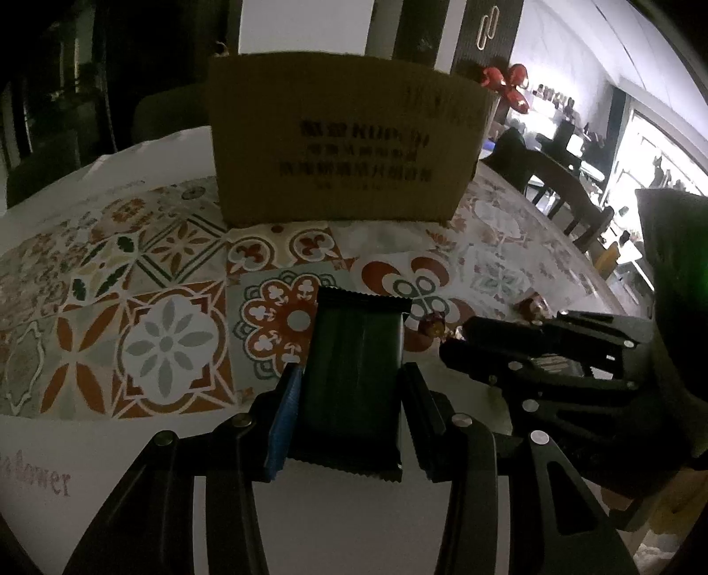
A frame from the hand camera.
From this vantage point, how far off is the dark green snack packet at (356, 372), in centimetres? About 11.8 cm.
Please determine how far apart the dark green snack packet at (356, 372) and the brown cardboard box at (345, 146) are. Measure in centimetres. About 16.2 cm.
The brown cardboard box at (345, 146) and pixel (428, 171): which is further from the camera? Pixel (428, 171).
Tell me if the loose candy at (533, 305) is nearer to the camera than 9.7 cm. No.
